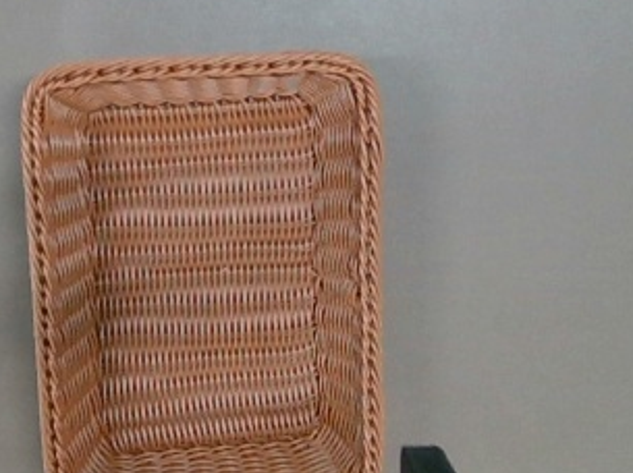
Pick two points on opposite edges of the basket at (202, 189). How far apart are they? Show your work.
Real size ~ 24.0 cm
Edges: (34, 298), (379, 286)
Size in pixels = sqrt((379 - 34)**2 + (298 - 286)**2) = 345 px
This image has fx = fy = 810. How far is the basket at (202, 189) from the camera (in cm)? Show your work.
Distance = focal length * real size / size in pixels = 810 * 24.0 / 345 = 56.3 cm
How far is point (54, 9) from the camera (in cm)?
58.9
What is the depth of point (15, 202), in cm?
60.6
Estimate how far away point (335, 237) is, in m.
0.589
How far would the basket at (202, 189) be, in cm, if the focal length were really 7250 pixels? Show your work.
Distance = focal length * real size / size in pixels = 7250 * 24.0 / 345 = 504.3 cm
